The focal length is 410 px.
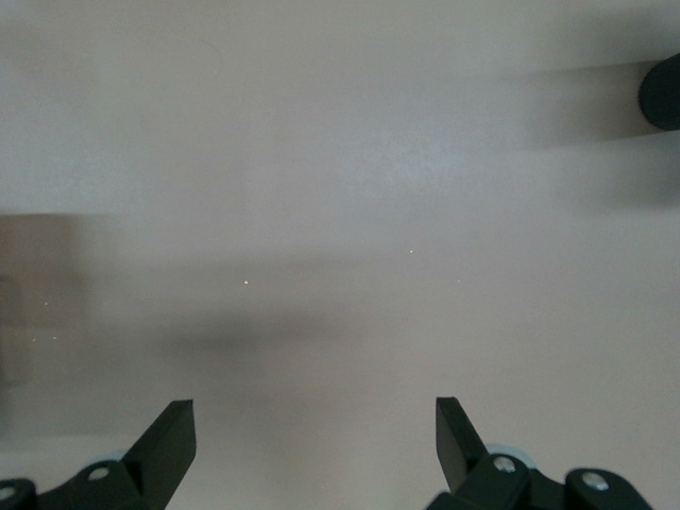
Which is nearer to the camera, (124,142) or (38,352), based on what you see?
(124,142)

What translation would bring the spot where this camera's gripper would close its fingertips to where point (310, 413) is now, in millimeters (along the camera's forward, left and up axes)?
(469, 38, -183)

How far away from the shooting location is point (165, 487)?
0.133 m

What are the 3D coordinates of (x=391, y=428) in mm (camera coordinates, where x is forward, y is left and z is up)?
(631, -75, -265)

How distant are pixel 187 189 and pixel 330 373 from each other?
1.134 ft

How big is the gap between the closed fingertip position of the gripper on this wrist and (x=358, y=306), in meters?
0.447

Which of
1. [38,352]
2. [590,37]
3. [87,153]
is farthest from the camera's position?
[38,352]

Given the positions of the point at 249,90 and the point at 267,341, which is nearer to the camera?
the point at 249,90

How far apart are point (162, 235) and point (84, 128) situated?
0.620 feet

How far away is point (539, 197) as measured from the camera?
580 mm

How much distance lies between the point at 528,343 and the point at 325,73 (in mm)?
488

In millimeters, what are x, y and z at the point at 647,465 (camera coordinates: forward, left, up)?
(624, -467, -320)

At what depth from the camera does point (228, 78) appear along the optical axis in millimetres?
575

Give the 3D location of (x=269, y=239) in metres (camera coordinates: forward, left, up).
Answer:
(0.602, 0.107, 0.025)

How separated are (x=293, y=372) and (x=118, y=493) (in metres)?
0.540

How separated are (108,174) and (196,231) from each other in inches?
5.95

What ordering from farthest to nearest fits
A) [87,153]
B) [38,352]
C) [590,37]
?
[38,352]
[87,153]
[590,37]

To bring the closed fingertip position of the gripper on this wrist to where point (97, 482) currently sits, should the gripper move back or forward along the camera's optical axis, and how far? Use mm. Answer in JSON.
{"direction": "back", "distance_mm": 63}

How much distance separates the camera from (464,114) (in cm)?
57.0

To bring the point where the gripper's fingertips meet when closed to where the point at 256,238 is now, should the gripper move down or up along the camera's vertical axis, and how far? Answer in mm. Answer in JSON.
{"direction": "up", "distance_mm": 86}

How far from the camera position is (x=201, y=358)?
628 millimetres

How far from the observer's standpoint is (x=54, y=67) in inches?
22.85

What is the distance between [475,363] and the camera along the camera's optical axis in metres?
0.614

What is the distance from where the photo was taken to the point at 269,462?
0.645m

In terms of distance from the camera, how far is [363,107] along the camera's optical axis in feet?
1.883

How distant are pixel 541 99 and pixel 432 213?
0.701 ft
